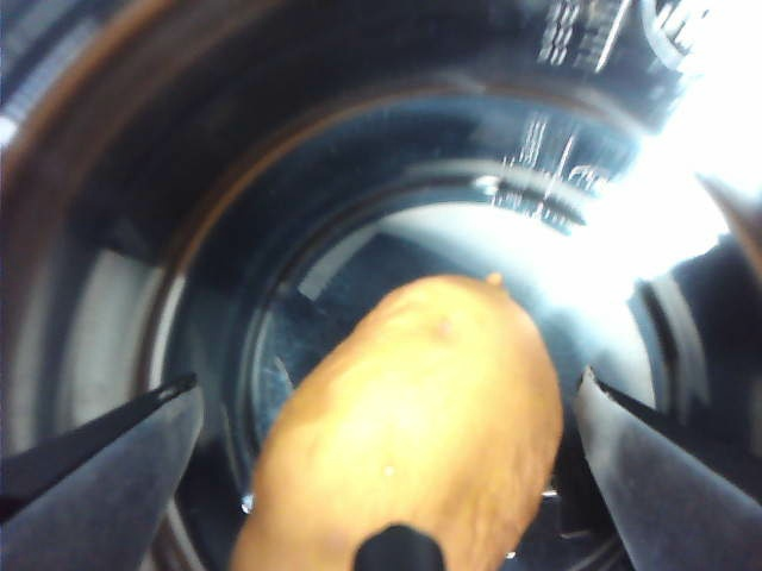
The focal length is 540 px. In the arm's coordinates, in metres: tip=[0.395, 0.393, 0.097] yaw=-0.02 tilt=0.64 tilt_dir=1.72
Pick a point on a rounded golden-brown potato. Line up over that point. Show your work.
Rounded golden-brown potato: pixel (424, 427)
Going straight down, the gripper lands at: (390, 387)
Error right in the image ≈ 0.010 m
Error up in the image ≈ -0.009 m
Image right, in the arm's axes = (cos(yaw), sin(yaw)) = (cos(-0.02), sin(-0.02)) = (1.000, -0.020)
Image up, in the arm's axes = (-sin(yaw), cos(yaw)) = (0.020, 1.000)
Move = error right × image right + error up × image up = 0.010 × (1.000, -0.020) + (-0.009) × (0.020, 1.000) = (0.010, -0.009) m
New position = tip + move = (0.395, 0.393) + (0.010, -0.009) = (0.405, 0.384) m
Length of the move = √(0.010² + (-0.009)²) = 0.013 m
Lined up to begin with (within 0.02 m)? 0.013 < 0.02, so yes
